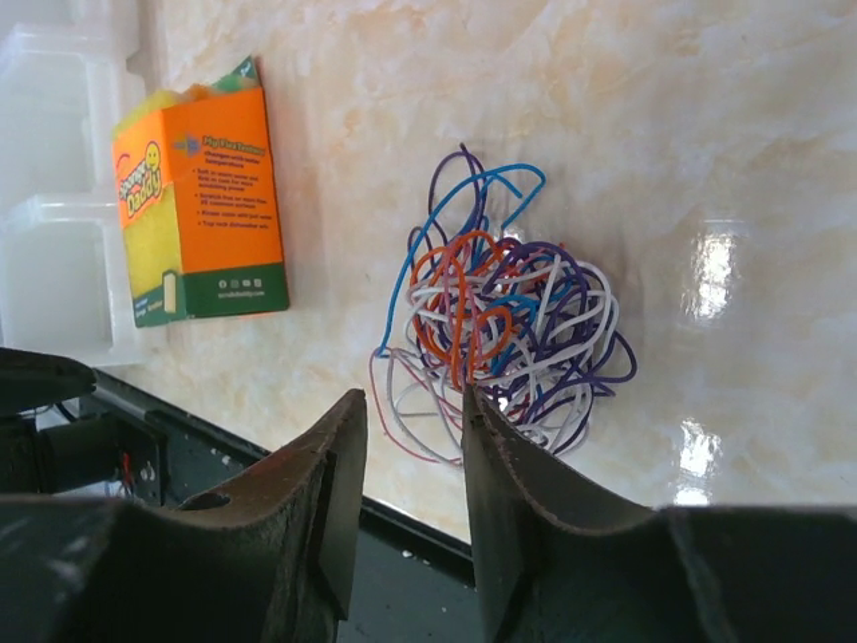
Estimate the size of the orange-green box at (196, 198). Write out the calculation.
Real size ≈ 11.6 cm
Edges: (185, 101), (211, 315)
Size in pixels = √((211 - 185)² + (315 - 101)²) = 216 px
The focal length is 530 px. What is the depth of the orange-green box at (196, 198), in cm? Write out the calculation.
Distance = focal length · real size / size in pixels = 530 · 11.6 / 216 = 28.5 cm
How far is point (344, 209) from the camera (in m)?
0.289
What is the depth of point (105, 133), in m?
0.385
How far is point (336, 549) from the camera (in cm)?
9.1
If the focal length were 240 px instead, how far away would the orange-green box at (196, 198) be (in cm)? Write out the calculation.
Distance = focal length · real size / size in pixels = 240 · 11.6 / 216 = 12.9 cm
